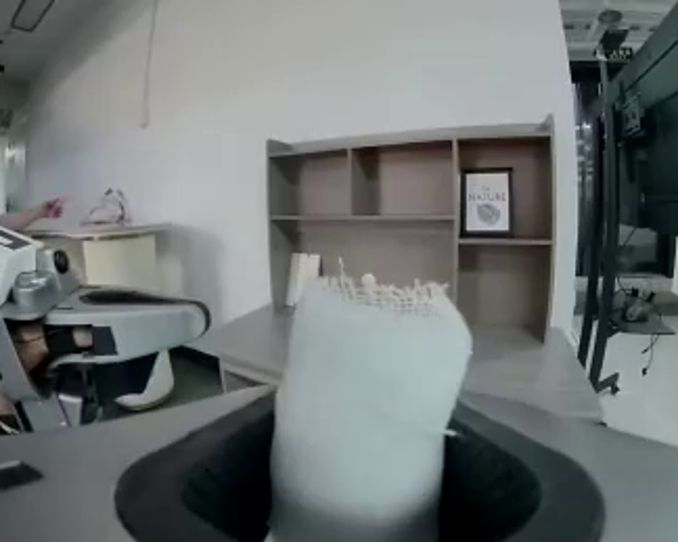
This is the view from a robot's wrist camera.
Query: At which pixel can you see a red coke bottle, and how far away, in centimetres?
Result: No red coke bottle in view
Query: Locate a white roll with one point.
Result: (x=367, y=379)
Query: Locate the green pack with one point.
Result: No green pack visible
